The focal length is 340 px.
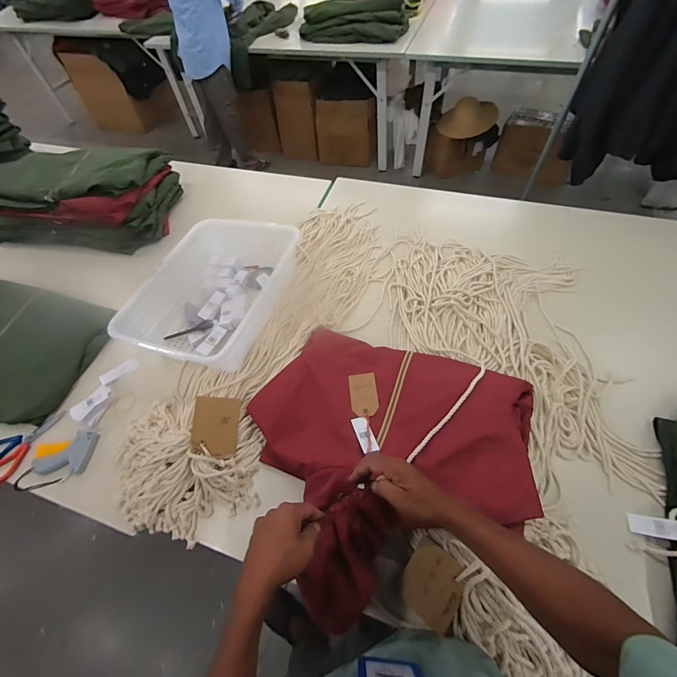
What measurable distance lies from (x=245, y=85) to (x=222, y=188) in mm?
1416

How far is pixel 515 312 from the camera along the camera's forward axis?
84.3 cm

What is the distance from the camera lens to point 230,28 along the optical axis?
6.677 feet

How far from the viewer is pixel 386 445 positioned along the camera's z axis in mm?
663

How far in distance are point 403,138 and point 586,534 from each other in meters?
2.513

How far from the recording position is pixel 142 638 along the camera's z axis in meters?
1.353

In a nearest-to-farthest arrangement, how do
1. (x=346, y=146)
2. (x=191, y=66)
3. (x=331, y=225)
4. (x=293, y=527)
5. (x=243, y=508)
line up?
1. (x=293, y=527)
2. (x=243, y=508)
3. (x=331, y=225)
4. (x=191, y=66)
5. (x=346, y=146)

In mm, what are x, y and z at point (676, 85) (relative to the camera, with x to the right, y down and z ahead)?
(861, -645, 864)

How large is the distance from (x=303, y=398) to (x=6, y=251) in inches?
49.09

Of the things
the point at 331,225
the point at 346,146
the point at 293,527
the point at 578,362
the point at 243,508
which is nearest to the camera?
the point at 293,527

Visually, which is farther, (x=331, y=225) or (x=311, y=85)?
(x=311, y=85)

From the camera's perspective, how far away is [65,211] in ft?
3.392

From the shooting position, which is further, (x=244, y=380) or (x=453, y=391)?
(x=244, y=380)

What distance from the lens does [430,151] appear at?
7.772 feet

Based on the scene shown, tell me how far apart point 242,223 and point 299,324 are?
0.333 metres

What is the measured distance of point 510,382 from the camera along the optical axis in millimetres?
685

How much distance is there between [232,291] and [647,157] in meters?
1.294

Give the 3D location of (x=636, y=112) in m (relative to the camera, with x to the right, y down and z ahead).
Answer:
(0.822, -0.625, 0.936)

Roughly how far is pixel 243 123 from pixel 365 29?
945mm

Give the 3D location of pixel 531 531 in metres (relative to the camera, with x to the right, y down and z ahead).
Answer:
(0.341, 0.339, 0.596)

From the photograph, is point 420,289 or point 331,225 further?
point 331,225

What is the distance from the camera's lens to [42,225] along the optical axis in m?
1.079

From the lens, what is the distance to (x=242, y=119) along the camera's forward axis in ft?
7.628
